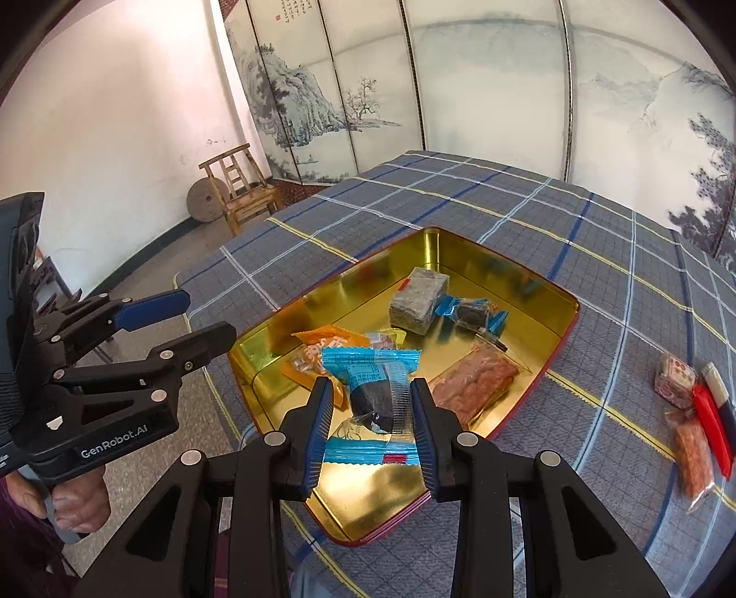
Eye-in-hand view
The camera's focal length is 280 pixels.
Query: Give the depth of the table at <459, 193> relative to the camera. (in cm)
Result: 45.0 cm
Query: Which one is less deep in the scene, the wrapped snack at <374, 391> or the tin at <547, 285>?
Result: the wrapped snack
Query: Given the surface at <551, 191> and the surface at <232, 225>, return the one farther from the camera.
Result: the surface at <232, 225>
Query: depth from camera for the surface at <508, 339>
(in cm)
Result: 22.7 cm
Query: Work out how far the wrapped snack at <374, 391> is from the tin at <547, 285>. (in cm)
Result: 18.2 cm
